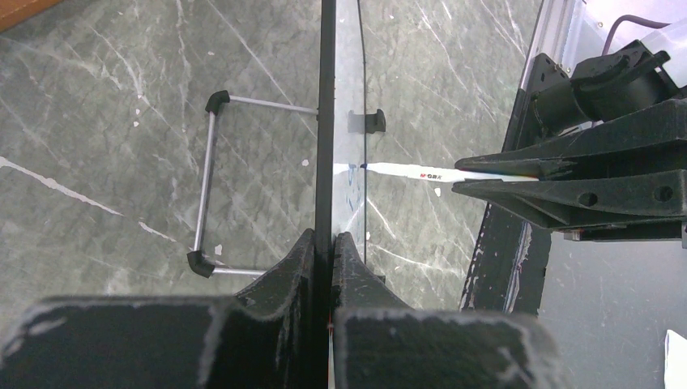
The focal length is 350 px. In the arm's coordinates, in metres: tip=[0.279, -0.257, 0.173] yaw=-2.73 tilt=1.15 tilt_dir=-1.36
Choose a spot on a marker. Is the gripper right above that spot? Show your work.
Marker: at (416, 172)
Where the gripper would land: (254, 255)
Gap right in the image ≈ 0.087 m
Gap up in the image ≈ 0.056 m
Image right, in the arm's axes = (cos(yaw), sin(yaw)) = (cos(-2.73), sin(-2.73)) = (-0.916, -0.400)
Image up, in the arm's axes = (-sin(yaw), cos(yaw)) = (0.400, -0.916)
Move = gap right · image right + gap up · image up = 0.087 · (-0.916, -0.400) + 0.056 · (0.400, -0.916) = (-0.057, -0.086) m
Goal = tip + move = (0.279, -0.257) + (-0.057, -0.086) = (0.222, -0.343) m
Length of the move = √((-0.057)² + (-0.086)²) = 0.103 m
Lined up (within 0.02 m)? 0.103 ≥ 0.02, so no
